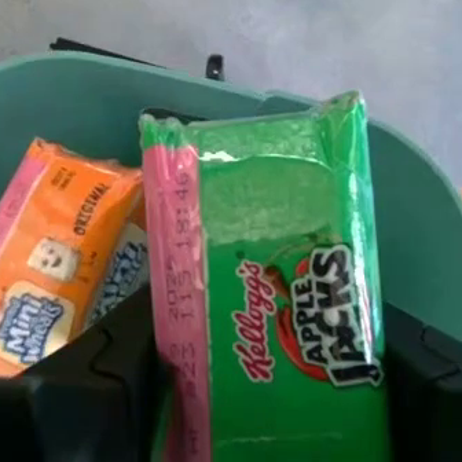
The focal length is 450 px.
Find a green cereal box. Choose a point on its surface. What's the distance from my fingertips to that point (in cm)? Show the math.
Where the fingertips would meet: at (251, 287), depth ~ 10.9 cm
Green cereal box: at (279, 283), depth ~ 6.8 cm
Forward = object depth - fingertip depth = 6.8 - 10.9 = -4.1 cm
Right of the fingertips ~ 0.0 cm
Down from the fingertips ~ -0.7 cm
Distance = sqrt(forward**2 + right**2 + down**2) = sqrt((-4.1)**2 + 0.0**2 + (-0.7)**2) = 4.2 cm
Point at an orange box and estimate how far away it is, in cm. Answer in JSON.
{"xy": [32, 277], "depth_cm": 12.8}
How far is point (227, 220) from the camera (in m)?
0.07
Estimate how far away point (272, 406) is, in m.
0.07
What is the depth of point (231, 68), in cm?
119.9
